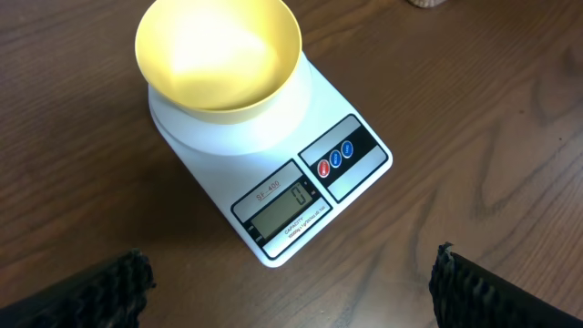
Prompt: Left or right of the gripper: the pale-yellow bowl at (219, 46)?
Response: With respect to the fingers, the pale-yellow bowl at (219, 46) is located on the left.

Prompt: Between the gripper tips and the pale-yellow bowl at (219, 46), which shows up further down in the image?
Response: In the image, the gripper tips appear further down.

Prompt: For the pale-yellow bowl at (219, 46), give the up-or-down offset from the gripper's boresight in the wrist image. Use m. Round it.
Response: The gripper's vertical error to the pale-yellow bowl at (219, 46), expressed in its own frame, is 0.05 meters up.

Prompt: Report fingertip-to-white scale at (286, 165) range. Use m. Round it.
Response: The distance from the fingertips to the white scale at (286, 165) is 0.16 meters.

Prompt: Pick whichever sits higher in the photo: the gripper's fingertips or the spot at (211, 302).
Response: The gripper's fingertips are higher in the photo.

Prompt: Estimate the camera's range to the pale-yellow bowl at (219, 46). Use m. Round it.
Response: The estimated depth of the pale-yellow bowl at (219, 46) from the camera is 0.26 meters.

